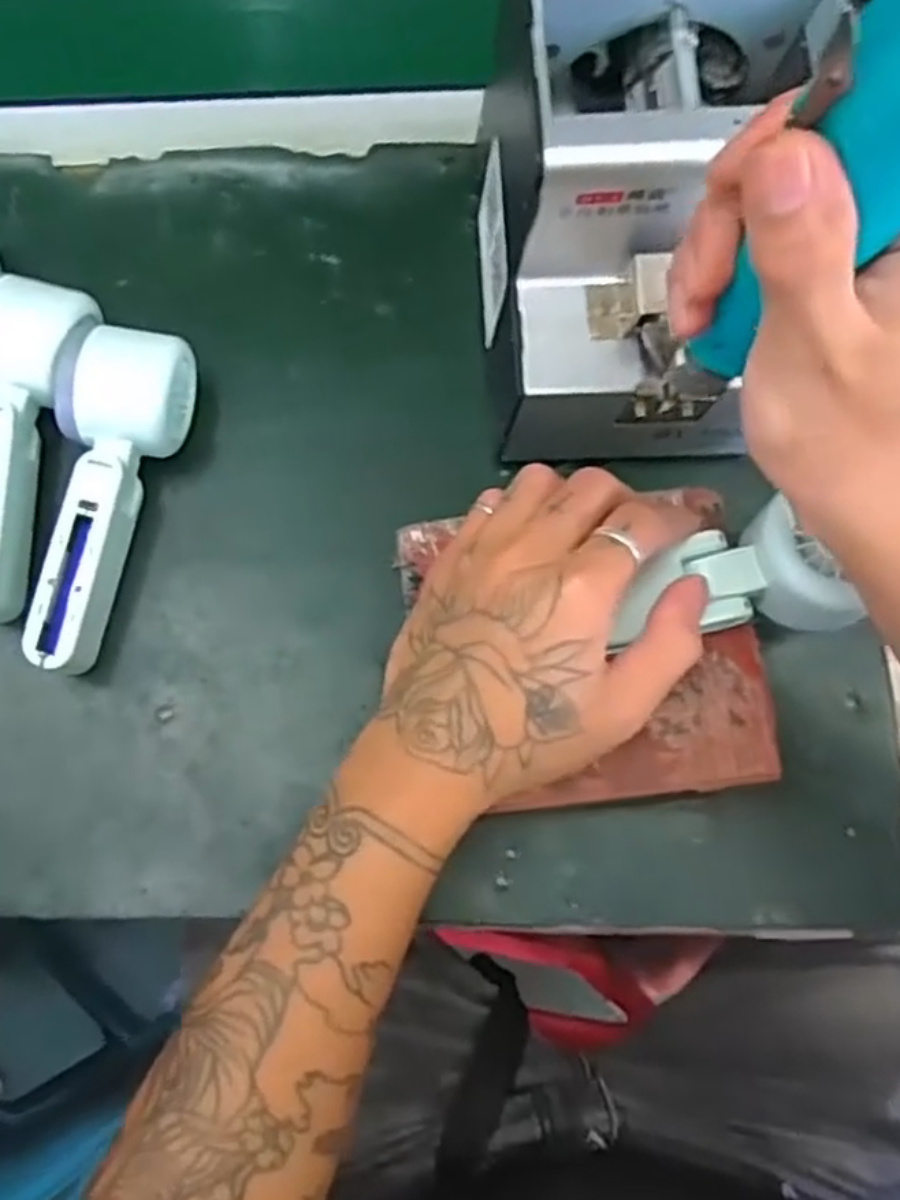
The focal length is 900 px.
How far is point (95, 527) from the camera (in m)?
0.40
